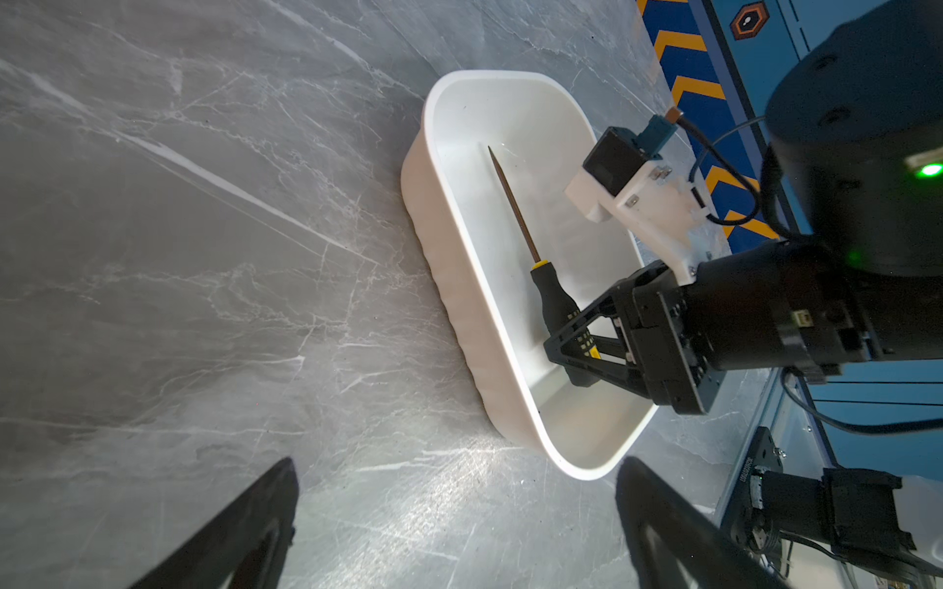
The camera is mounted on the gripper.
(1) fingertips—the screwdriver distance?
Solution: 18.5 cm
